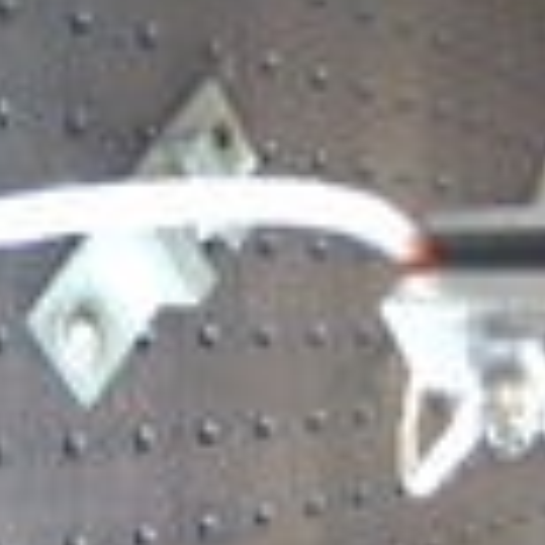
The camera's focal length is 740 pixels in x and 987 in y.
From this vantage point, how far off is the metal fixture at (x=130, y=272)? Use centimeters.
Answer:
approx. 23 cm
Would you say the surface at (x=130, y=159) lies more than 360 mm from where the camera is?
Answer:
nope
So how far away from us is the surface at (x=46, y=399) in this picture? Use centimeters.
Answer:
approx. 21 cm
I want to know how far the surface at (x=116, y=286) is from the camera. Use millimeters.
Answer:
approx. 226 mm
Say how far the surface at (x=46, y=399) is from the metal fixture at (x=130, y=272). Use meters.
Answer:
approx. 0.04 m
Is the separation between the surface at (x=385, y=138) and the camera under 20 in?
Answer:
yep
